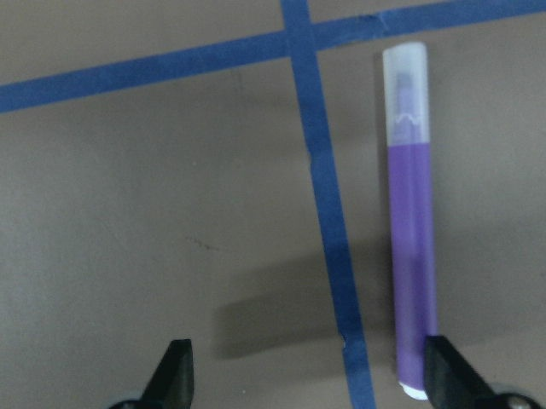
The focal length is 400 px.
[request] From the viewpoint of this shot, is the spot at (x=439, y=76) under 9.4 cm away? Reply YES or NO.
[reply] NO
[request] Report the depth value at the spot at (x=117, y=192). Answer in centimetres.
[reply] Around 15.4 cm.
[request] I want to know how far the spot at (x=283, y=190) is from the camera. Answer in centimetres.
[reply] Estimated at 15.7 cm.
[request] From this vantage point, how far off is the spot at (x=453, y=353) (centimetres)?
[reply] 13.1 cm.
[request] Depth estimate for the spot at (x=34, y=388), please. Answer in centimetres.
[reply] I'd estimate 15.9 cm.
[request] Can you measure the spot at (x=34, y=388) to the spot at (x=439, y=76) (centimetres)?
[reply] My estimate is 20.5 cm.
[request] How far away from the viewer does the spot at (x=11, y=244) sit (centimetres)?
[reply] 15.4 cm from the camera.
